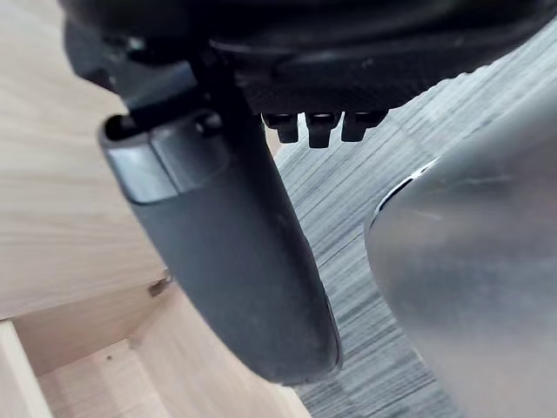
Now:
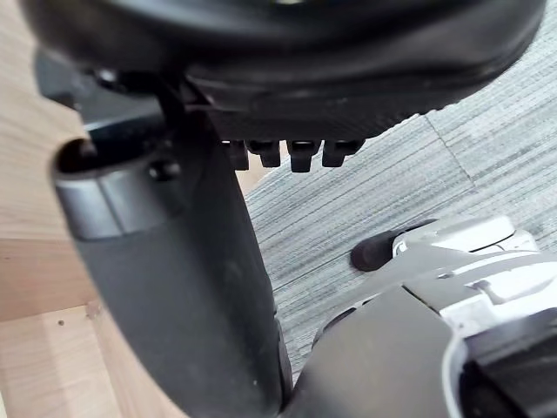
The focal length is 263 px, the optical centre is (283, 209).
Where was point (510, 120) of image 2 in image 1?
[466, 95]
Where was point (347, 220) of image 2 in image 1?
[332, 223]
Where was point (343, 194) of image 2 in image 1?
[323, 199]
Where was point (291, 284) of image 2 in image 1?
hidden
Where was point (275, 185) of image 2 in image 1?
hidden
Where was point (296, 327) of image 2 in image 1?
hidden
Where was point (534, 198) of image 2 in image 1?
hidden
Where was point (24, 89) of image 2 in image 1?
out of view
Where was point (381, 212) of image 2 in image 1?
[361, 209]
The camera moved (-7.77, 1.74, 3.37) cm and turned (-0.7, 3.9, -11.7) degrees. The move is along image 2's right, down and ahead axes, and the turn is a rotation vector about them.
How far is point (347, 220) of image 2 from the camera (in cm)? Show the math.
Match in image 1: (332, 223)
Lens distortion: small
Without the rotation = (332, 223) rotated by (0.7, -3.9, 11.7) degrees = (310, 227)
Parallax in x = 310 - 347 = -37 px
Pixels from centre = 310 - 283 = 27 px
Depth = (focal length * move right - pixels from centre * move ahead) / parallax = (263 * (-7.77) - 27 * 3.37) / (-37) = (-2043.51 - 90.99) / (-37) = -2134.5 / (-37) = 57.7 cm
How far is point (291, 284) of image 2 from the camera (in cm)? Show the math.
Match in image 1: hidden, so can't triangulate
Depth by eye: about 60.5 cm
